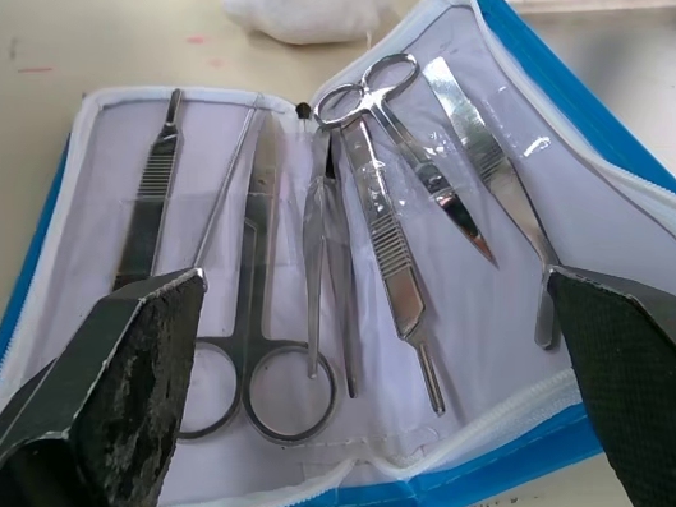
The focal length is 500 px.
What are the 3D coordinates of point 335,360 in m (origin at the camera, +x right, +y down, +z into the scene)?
(-0.001, 0.027, 0.128)

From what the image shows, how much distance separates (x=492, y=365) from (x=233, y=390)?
6.0 centimetres

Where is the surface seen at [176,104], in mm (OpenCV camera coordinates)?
(-64, -60, 199)

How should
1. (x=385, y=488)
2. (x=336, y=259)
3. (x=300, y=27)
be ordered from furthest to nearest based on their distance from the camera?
(x=300, y=27), (x=336, y=259), (x=385, y=488)

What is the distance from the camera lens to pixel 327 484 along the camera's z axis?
0.106 metres

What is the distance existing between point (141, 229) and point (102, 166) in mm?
41

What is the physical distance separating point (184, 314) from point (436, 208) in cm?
6.8

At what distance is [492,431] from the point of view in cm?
10.7

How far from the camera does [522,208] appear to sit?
0.115m

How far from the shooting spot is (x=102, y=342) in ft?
0.206

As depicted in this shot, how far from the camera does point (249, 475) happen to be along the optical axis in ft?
0.354

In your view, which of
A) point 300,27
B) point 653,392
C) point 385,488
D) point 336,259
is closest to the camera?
point 653,392

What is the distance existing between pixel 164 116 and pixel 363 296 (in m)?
0.121

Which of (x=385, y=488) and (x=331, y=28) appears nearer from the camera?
(x=385, y=488)

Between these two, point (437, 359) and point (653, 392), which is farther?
point (437, 359)

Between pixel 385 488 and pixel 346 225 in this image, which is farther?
pixel 346 225

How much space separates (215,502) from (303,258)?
0.226ft

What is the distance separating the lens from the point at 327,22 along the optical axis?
26.0 cm

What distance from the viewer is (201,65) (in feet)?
0.809

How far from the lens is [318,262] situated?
14.1cm

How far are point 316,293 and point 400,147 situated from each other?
49 mm

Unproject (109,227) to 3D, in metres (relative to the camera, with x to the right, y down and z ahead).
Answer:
(-0.072, -0.008, 0.157)

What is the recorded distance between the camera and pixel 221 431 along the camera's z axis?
11.4 centimetres
